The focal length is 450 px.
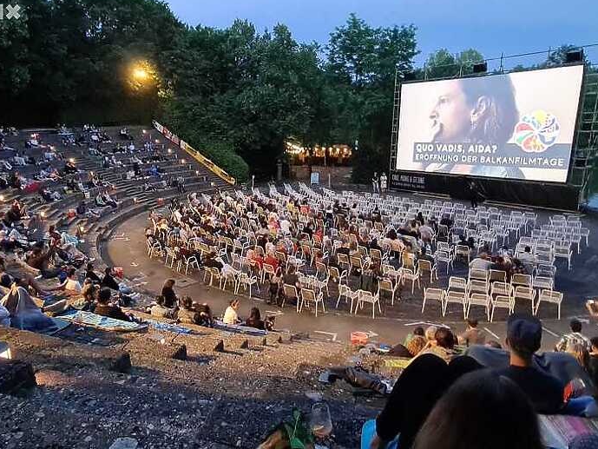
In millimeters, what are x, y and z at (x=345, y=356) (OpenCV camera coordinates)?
(642, 1833, 6191)

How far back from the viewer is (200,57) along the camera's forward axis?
31221 mm

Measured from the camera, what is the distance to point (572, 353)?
14.3ft

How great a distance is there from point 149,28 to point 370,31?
16.6 metres

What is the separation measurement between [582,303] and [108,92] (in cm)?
3273

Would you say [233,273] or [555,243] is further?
[555,243]

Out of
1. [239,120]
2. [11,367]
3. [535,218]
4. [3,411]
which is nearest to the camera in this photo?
[3,411]

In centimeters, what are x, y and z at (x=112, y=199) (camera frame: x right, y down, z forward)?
(-820, -111, 1984)

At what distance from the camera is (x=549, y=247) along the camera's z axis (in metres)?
11.7

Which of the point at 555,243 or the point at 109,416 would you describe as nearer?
the point at 109,416

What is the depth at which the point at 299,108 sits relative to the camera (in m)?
30.0

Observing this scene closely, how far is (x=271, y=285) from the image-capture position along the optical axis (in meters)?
10.2

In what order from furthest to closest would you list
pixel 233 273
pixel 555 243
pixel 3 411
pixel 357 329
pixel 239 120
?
1. pixel 239 120
2. pixel 555 243
3. pixel 233 273
4. pixel 357 329
5. pixel 3 411

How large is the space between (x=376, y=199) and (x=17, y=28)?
18.8 meters

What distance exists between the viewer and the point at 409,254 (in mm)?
10734

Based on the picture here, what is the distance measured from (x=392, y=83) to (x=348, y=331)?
26.3 metres

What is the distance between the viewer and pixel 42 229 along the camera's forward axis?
1471 centimetres

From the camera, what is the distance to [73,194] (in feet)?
61.7

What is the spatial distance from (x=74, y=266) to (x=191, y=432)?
30.5ft

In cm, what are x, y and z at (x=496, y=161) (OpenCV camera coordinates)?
(827, -261, 1840)

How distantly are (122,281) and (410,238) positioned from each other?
751 cm

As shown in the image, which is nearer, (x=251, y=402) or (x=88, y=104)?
(x=251, y=402)

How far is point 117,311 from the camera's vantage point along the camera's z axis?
22.7ft
